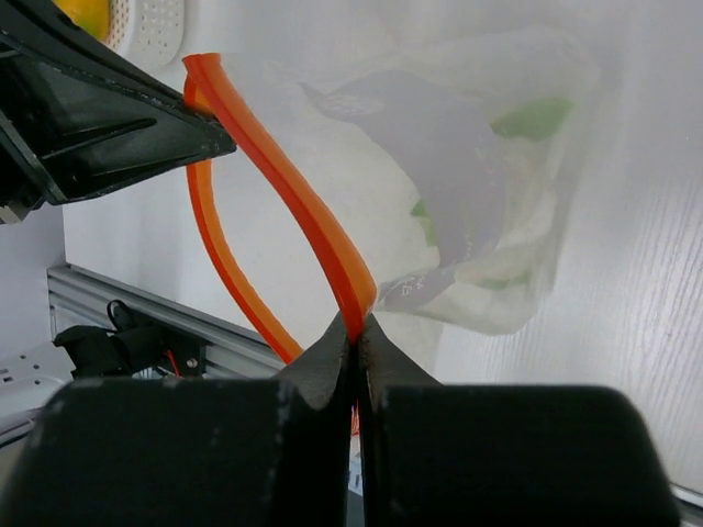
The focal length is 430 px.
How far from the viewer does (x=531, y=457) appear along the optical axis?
3.0cm

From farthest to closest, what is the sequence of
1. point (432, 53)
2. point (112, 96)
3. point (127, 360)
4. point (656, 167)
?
point (127, 360)
point (432, 53)
point (656, 167)
point (112, 96)

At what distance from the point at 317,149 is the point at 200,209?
243mm

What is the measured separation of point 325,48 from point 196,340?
405 mm

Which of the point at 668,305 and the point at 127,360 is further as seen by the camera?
the point at 127,360

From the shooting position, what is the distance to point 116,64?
0.189 m

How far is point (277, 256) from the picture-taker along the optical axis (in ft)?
1.660

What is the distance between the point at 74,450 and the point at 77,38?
0.716 ft

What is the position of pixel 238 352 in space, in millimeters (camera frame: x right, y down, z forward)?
(-165, 121, 552)

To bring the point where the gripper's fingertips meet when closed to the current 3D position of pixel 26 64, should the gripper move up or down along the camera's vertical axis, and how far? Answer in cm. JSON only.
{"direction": "up", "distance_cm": 9.3}

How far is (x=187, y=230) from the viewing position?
559 mm

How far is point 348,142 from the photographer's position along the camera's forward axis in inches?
16.56

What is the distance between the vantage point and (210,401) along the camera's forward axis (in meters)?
0.033

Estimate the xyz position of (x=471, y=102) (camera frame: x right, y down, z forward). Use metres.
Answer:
(0.092, -0.137, 0.369)

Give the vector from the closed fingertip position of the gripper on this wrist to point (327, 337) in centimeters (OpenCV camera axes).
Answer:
(-0.8, 0.3, -4.2)

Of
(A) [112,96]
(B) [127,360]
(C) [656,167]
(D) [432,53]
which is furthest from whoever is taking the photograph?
(B) [127,360]

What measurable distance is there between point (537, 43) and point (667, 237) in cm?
18.9

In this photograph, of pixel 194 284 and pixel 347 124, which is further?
pixel 194 284

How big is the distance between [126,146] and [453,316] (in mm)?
310

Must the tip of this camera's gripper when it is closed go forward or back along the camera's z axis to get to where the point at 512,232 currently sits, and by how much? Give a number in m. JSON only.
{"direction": "forward", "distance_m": 0.218}

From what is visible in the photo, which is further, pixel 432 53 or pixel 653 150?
pixel 432 53

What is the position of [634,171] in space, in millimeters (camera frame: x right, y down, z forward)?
(214, -70, 337)

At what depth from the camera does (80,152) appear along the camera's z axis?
0.625 feet

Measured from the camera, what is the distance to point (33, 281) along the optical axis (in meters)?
0.705

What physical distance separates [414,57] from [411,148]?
0.082 meters

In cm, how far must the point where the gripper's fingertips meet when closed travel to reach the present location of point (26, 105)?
16.1

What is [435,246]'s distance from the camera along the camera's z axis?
40.1cm
